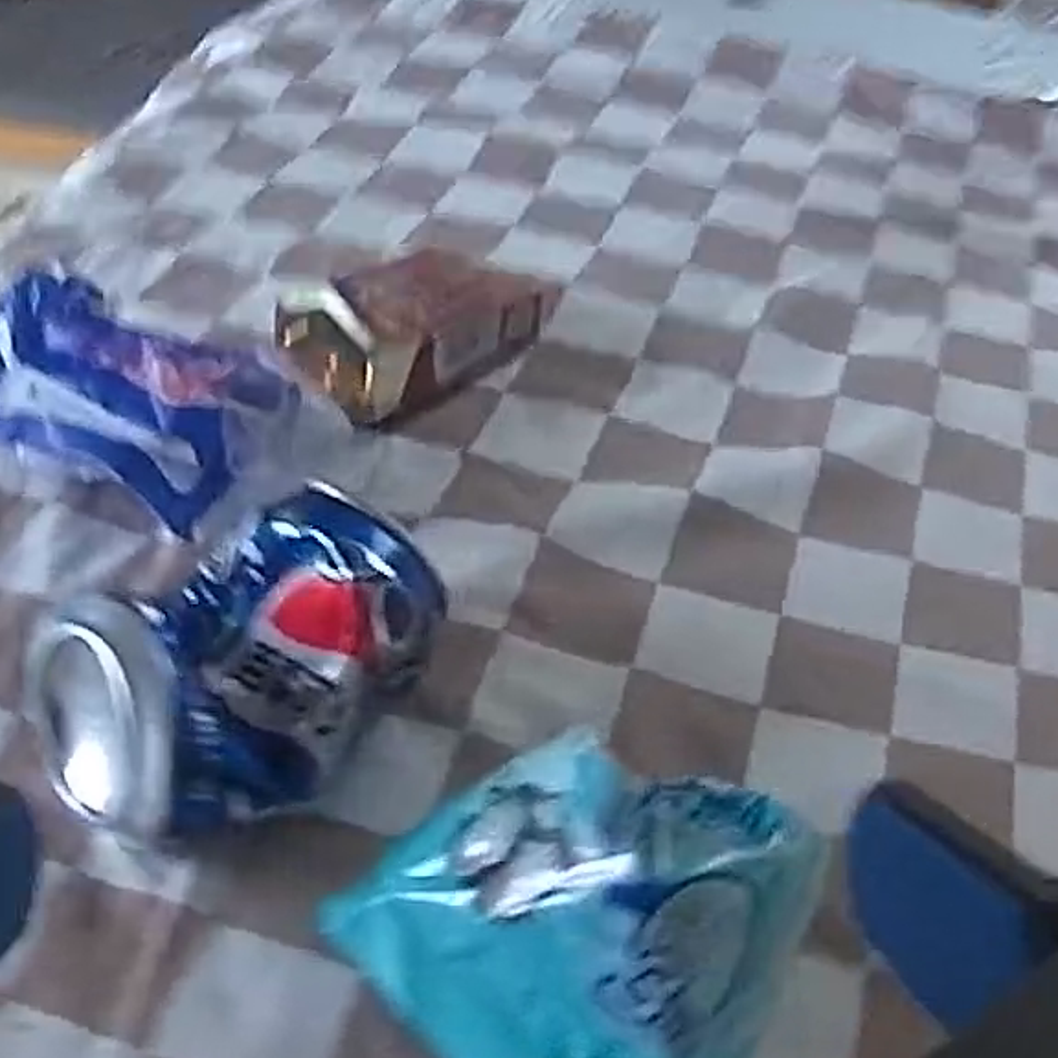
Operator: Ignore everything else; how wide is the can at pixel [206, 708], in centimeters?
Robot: Approx. 10.6 centimeters
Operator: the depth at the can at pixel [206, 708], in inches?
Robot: Approx. 11.8 inches
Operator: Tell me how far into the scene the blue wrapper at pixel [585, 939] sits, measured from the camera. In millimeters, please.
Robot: Approx. 260 millimeters
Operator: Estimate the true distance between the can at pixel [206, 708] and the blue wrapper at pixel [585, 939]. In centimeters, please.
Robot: Approx. 9.9 centimeters
